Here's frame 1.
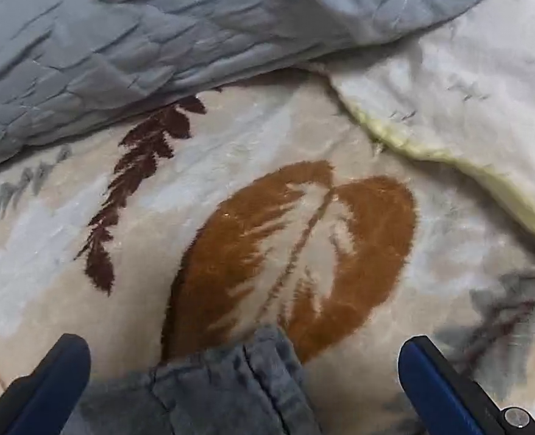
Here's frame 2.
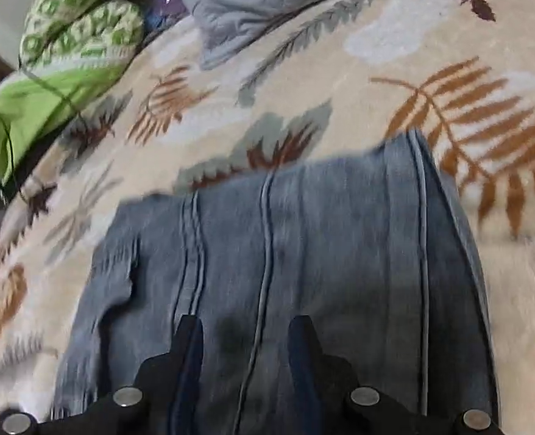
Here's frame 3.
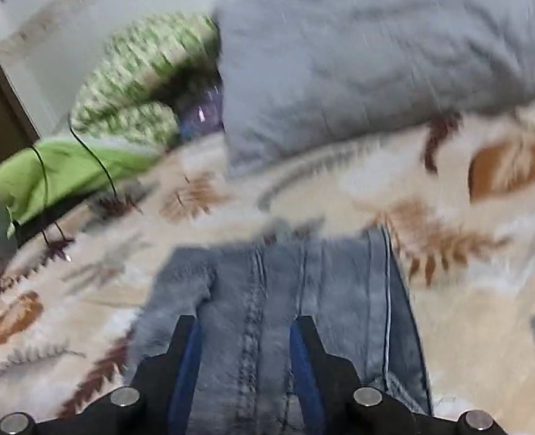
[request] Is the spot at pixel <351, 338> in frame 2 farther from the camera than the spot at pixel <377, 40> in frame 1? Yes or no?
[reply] No
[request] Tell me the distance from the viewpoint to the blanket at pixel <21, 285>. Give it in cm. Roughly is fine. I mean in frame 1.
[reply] 21 centimetres
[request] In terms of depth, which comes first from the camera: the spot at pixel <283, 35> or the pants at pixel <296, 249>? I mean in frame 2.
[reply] The pants at pixel <296, 249>
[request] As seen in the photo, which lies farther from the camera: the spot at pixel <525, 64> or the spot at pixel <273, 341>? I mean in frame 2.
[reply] The spot at pixel <525, 64>
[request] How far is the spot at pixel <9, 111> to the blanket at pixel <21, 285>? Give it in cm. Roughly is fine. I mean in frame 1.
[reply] 12 centimetres
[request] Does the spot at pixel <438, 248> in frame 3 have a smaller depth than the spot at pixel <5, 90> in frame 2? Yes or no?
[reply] Yes
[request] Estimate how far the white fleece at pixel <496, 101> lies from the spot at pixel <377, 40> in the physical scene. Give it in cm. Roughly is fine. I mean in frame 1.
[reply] 8 centimetres
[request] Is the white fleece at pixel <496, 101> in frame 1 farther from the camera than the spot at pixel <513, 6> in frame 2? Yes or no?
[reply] No
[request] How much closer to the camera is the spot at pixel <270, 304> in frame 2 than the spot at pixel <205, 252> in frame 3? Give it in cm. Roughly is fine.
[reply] 22 centimetres
